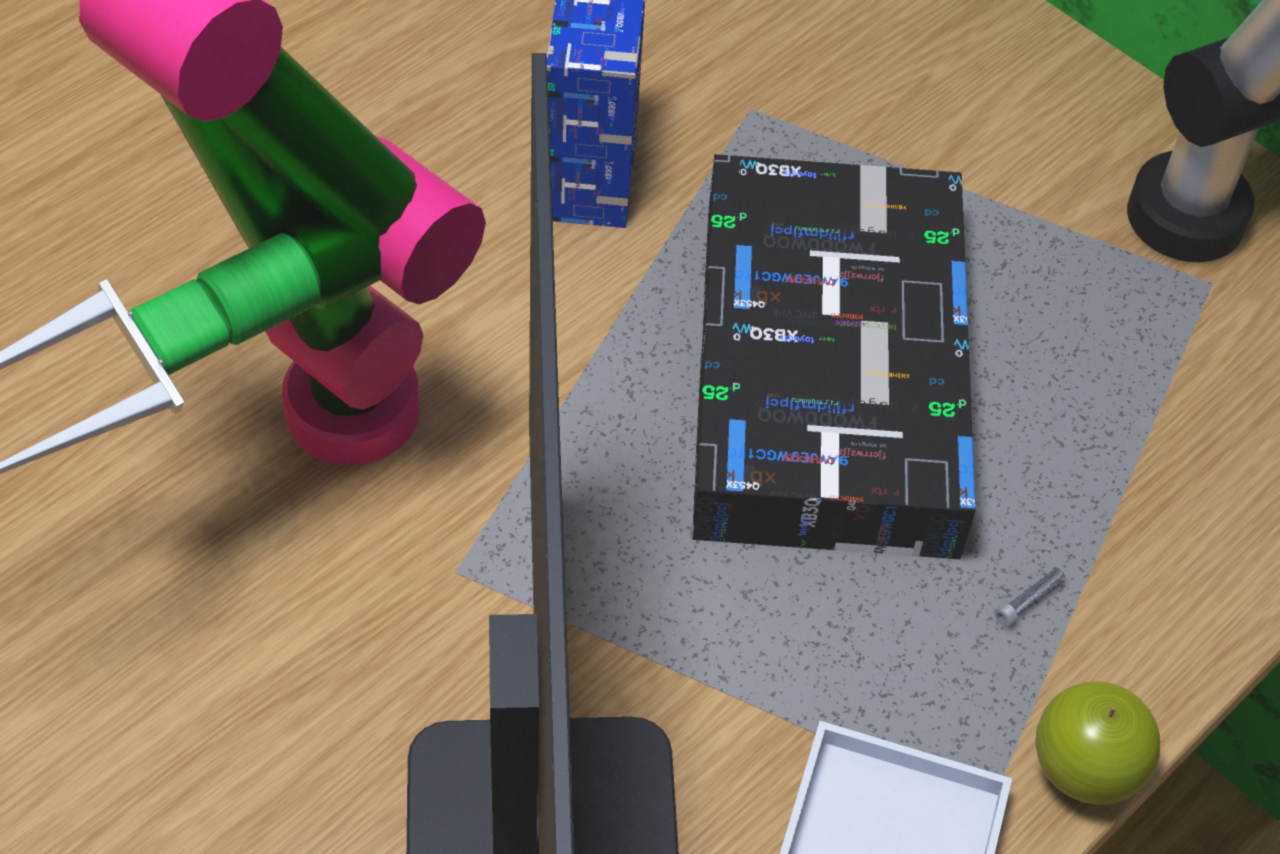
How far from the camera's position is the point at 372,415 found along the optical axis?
149.6 centimetres

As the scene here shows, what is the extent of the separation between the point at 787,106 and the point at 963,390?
0.351 metres

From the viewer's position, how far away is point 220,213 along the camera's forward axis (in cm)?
164.4

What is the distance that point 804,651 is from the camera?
4.729 feet

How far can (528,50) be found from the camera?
1.761 metres

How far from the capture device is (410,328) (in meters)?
1.447

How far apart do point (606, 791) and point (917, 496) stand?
29.0 cm

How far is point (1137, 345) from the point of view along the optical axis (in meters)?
1.609

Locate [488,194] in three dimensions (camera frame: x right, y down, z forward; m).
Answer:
(-0.118, -0.181, 1.668)

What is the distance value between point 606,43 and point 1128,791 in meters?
0.631

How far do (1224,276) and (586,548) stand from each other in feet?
1.817

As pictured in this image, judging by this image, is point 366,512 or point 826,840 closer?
point 826,840

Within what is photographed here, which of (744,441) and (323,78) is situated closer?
(744,441)

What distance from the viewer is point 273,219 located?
127.4cm

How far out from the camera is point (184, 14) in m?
1.100

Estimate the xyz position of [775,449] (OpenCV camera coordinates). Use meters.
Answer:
(0.092, 0.015, 1.461)

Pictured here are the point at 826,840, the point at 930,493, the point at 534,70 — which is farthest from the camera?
the point at 930,493
